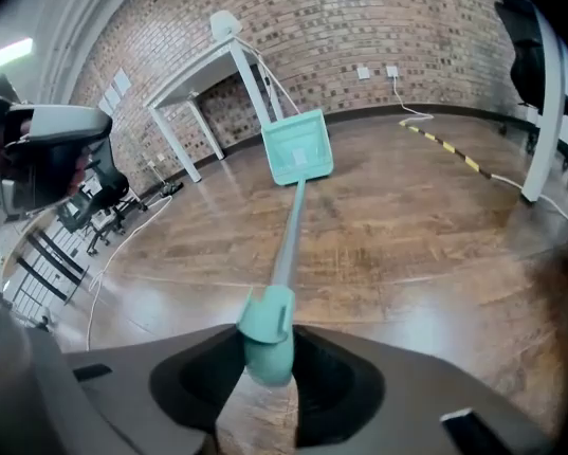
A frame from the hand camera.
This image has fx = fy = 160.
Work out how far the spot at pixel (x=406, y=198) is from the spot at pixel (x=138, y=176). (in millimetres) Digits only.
2950
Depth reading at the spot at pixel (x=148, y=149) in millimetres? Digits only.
1519
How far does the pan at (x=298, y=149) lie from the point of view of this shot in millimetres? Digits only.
576
